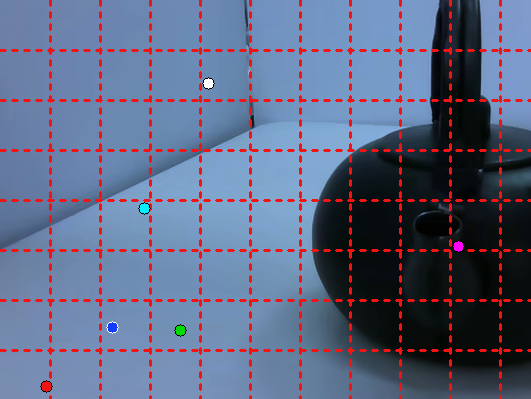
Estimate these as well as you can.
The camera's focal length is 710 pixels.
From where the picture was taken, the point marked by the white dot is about 0.710 meters away.
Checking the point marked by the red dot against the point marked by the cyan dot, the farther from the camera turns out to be the point marked by the cyan dot.
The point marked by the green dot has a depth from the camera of 0.356 meters.
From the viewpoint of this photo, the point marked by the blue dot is 0.364 meters away.
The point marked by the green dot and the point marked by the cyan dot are 0.203 meters apart.
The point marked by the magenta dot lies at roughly 0.232 meters from the camera.
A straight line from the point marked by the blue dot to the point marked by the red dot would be 0.056 meters long.
